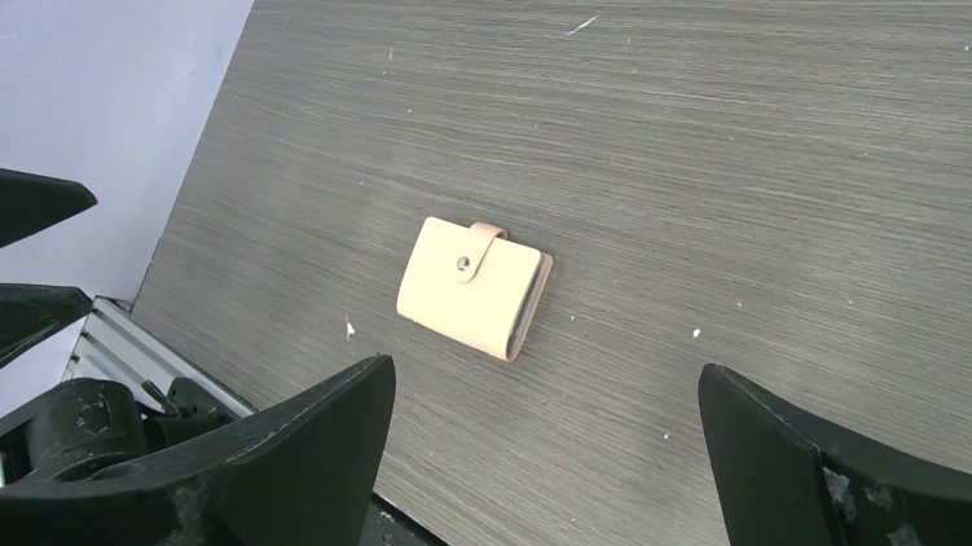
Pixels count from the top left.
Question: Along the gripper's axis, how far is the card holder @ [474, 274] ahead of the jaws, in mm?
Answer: 176 millimeters

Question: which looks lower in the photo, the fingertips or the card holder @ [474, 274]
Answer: the fingertips

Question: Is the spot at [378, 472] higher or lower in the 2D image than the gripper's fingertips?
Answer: lower

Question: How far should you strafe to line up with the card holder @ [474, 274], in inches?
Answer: 2.0 inches to the left

